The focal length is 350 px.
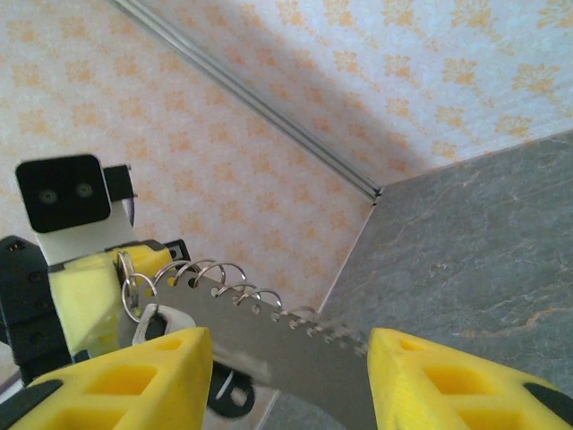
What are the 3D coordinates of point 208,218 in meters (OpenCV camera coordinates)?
(-0.188, 0.014, 0.805)

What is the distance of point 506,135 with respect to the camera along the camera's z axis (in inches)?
21.92

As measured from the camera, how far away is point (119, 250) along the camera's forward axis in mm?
182

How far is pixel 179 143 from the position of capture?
0.796m

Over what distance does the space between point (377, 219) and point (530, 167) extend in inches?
13.70

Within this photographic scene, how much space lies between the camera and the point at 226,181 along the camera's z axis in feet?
2.711

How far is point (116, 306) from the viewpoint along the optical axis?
0.441 feet

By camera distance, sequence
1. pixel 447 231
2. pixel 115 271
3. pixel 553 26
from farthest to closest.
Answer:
pixel 447 231, pixel 553 26, pixel 115 271

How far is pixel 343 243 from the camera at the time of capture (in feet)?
3.015

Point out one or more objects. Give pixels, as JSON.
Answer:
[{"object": "flat grey strip", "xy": [269, 344]}]

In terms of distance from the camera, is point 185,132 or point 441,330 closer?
point 441,330

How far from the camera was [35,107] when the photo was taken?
703 millimetres

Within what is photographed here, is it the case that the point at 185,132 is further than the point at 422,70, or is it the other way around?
the point at 185,132

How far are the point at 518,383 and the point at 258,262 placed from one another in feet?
2.586

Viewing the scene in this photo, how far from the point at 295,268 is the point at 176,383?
0.809 meters

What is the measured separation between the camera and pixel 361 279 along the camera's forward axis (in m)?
0.712

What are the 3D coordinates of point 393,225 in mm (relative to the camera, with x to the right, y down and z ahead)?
(217, 28, 734)

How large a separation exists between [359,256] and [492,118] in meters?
0.375
